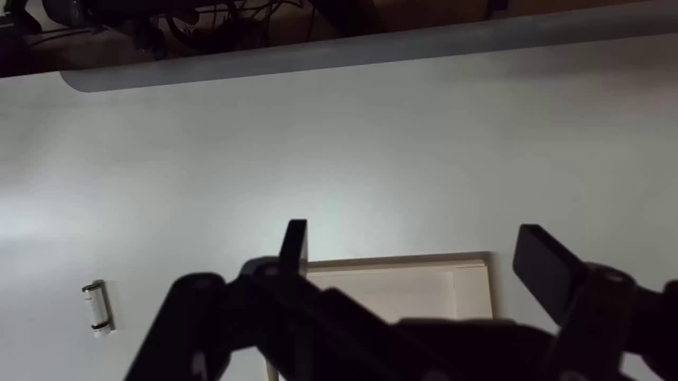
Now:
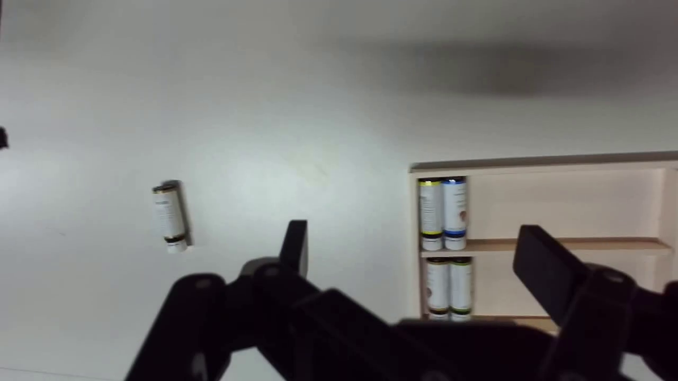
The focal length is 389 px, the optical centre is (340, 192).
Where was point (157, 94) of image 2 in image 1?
[83, 218]
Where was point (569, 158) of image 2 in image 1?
[375, 258]
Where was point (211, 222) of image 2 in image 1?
[126, 312]
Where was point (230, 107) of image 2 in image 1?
[131, 225]
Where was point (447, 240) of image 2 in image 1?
hidden
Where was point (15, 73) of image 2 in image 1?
out of view
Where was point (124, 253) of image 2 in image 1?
[71, 336]
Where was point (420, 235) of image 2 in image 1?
hidden
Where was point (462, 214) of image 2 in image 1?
hidden
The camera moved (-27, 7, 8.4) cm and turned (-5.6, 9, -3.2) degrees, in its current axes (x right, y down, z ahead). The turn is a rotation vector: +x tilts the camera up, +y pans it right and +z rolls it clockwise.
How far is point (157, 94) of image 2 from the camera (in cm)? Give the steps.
Match in image 1: (83, 218)
Lens distortion: small
Corrected for the turn = (83, 218) rotated by (5.6, -9, 3.2) degrees = (-16, 163)
Shift in x = -16 - 157 = -173 px
Pixels from centre = -16 - 340 = -356 px
Depth = (focal length * move right - pixels from centre * move ahead) / shift = (389 * (-27) - (-356) * 8.4) / (-173) = (-10503 - (-2990.4)) / (-173) = -7512.6 / (-173) = 43.4 cm
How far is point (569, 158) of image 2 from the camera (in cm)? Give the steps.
Match in image 1: (375, 258)
Lens distortion: small
Corrected for the turn = (375, 258) rotated by (5.6, -9, 3.2) degrees = (311, 219)
Shift in x = 311 - 569 = -258 px
Pixels from centre = 311 - 340 = -29 px
Depth = (focal length * move right - pixels from centre * move ahead) / shift = (389 * (-27) - (-29) * 8.4) / (-258) = (-10503 - (-243.6)) / (-258) = -10259.4 / (-258) = 39.8 cm
